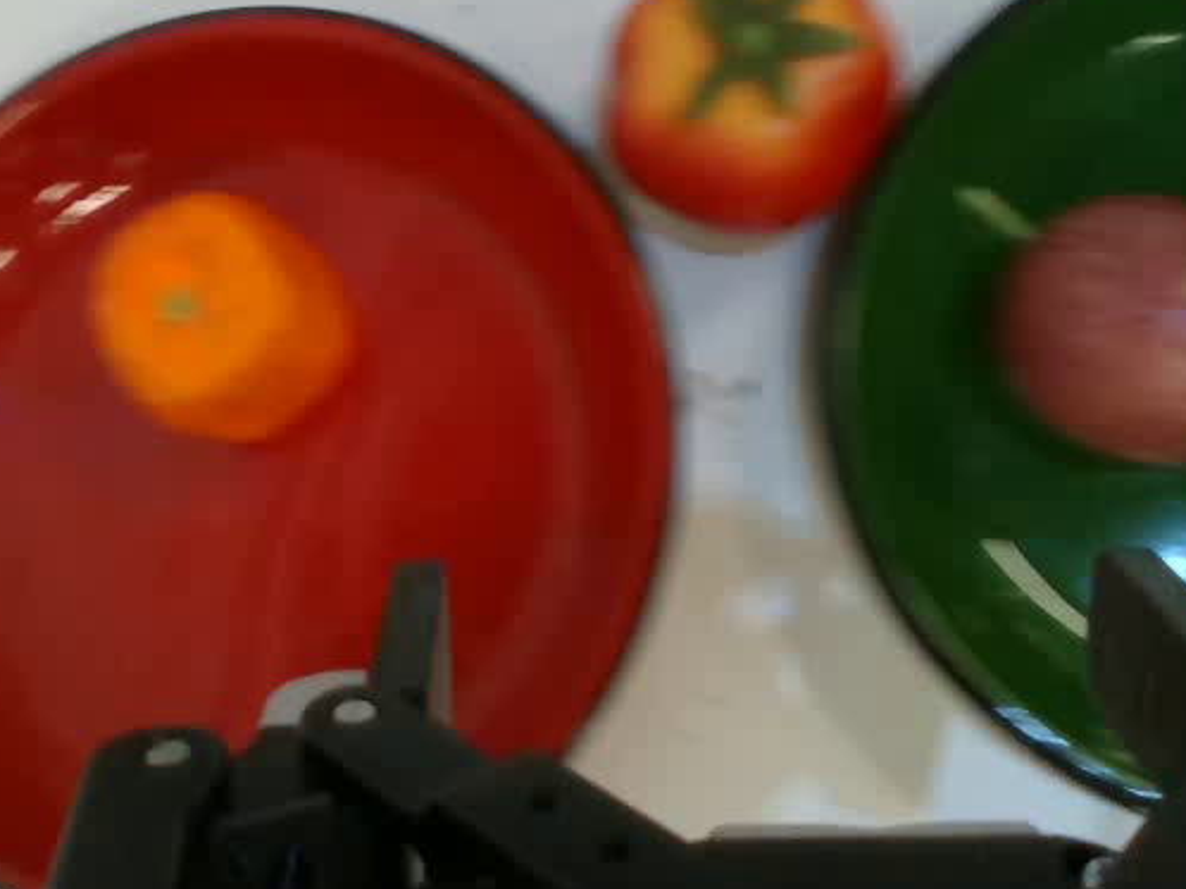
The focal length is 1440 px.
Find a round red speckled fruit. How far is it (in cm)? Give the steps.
Location: (1127, 330)
Opposite edges: (1128, 196), (1128, 458)
Span in pixels = 458 - 196 = 262 px
Real span ≈ 6.0 cm
Distance from the camera = focal length · real span / span in pixels = 1440 · 6.0 / 262 = 33.0 cm
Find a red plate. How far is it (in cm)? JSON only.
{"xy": [48, 573], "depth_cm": 41.8}
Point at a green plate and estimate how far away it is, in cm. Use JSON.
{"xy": [1110, 84], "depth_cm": 37.7}
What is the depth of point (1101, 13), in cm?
36.5
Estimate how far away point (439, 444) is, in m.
0.40
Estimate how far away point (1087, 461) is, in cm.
36.5
